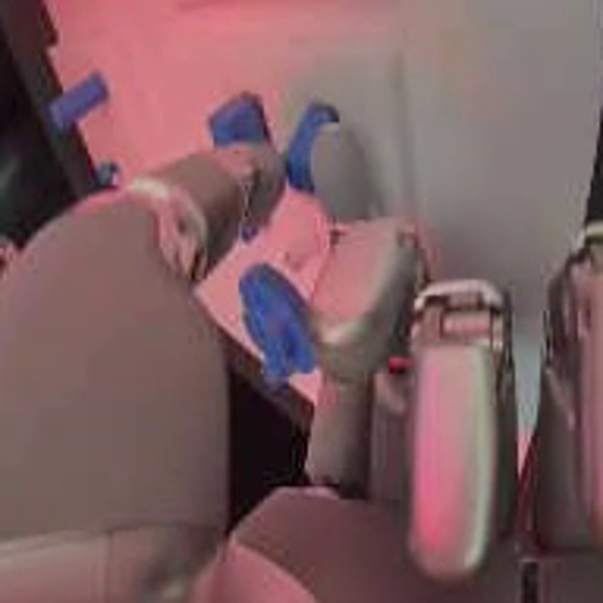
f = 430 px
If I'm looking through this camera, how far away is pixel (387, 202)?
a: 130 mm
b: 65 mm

a

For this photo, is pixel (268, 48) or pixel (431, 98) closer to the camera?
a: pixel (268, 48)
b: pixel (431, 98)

b

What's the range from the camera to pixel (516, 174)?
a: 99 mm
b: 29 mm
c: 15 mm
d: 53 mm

a

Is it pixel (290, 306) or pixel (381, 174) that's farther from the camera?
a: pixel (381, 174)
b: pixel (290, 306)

b

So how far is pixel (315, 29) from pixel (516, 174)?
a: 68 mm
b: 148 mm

a

